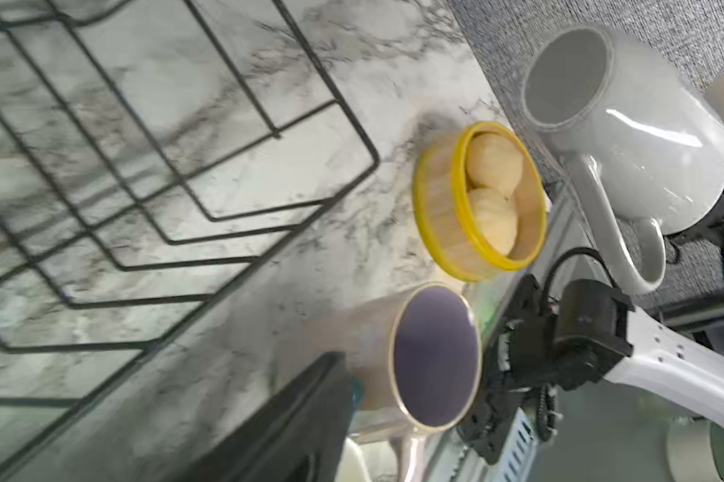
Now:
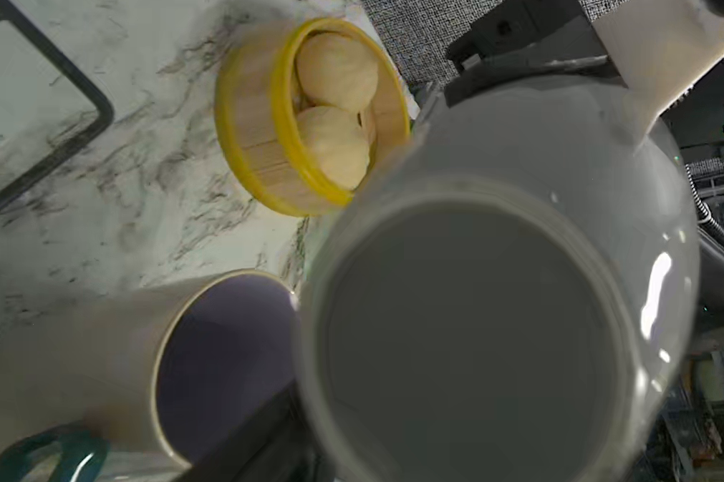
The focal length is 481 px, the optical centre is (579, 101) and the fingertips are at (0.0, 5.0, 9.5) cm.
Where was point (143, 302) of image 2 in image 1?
[378, 303]
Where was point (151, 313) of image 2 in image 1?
[386, 304]
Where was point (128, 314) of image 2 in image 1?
[369, 312]
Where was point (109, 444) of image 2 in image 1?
[361, 397]
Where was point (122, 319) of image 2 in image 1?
[367, 310]
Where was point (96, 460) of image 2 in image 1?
[356, 402]
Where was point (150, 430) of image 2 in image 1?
[389, 390]
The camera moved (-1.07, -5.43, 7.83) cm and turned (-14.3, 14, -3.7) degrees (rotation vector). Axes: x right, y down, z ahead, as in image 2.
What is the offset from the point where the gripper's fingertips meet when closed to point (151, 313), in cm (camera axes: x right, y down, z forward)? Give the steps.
Same point in image 1: (386, 304)
Lens distortion: small
With the camera's turn undone = (386, 304) rotated by (14.3, -14, 3.7) degrees = (242, 174)
Parallax in y = 174 − 313 = -139 px
Pixels from centre = 174 − 101 = 73 px
Depth = (focal length × move down − pixels from centre × move ahead) / parallax = (481 × (-5.43) − 73 × 7.83) / (-139) = (-2611.83 − 571.59) / (-139) = -3183.42 / (-139) = 22.9 cm
Right of the camera ≈ -20.5 cm
Down from the camera ≈ 9.5 cm
From the fingertips = (right, down, depth) − fingertips = (-20.5, 9.5, 22.9) − (0.0, 5.0, 9.5) = (-20.5, 4.5, 13.4) cm
Between the fingers? no
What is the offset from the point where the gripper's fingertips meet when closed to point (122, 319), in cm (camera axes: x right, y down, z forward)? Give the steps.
Same point in image 1: (367, 310)
Lens distortion: small
With the camera's turn undone = (367, 310) rotated by (14.3, -14, 3.7) degrees = (219, 180)
Parallax in y = 180 − 319 = -139 px
Pixels from centre = 180 − 101 = 79 px
Depth = (focal length × move down − pixels from centre × move ahead) / parallax = (481 × (-5.43) − 79 × 7.83) / (-139) = (-2611.83 − 618.57) / (-139) = -3230.4 / (-139) = 23.2 cm
Right of the camera ≈ -22.2 cm
Down from the camera ≈ 9.9 cm
From the fingertips = (right, down, depth) − fingertips = (-22.2, 9.9, 23.2) − (0.0, 5.0, 9.5) = (-22.2, 4.9, 13.7) cm
Between the fingers? no
